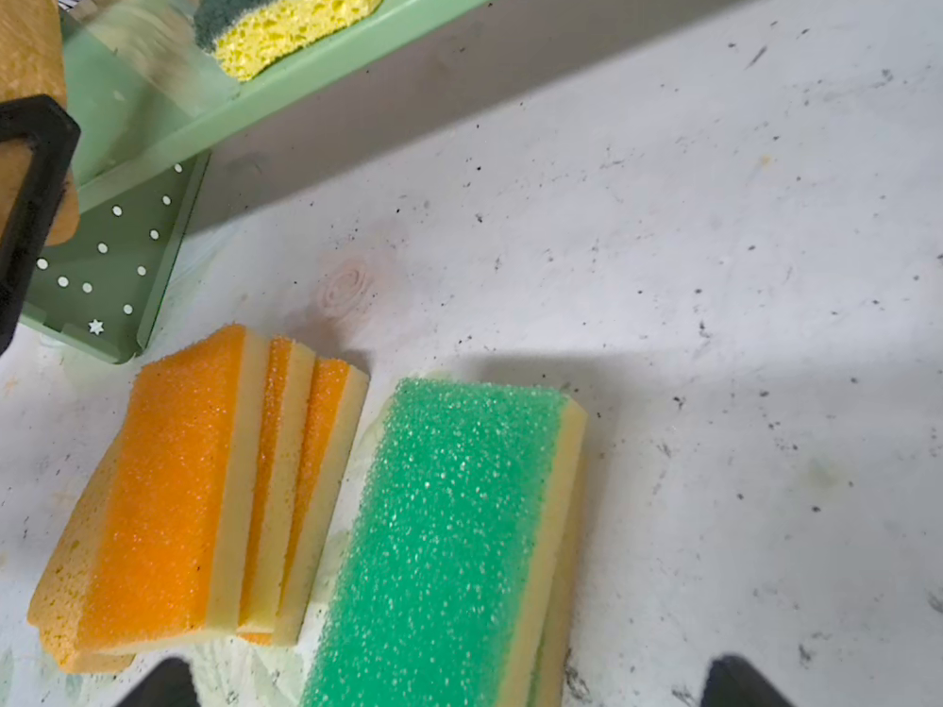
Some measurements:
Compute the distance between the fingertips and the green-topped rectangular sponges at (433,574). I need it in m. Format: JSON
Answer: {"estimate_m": 0.104}
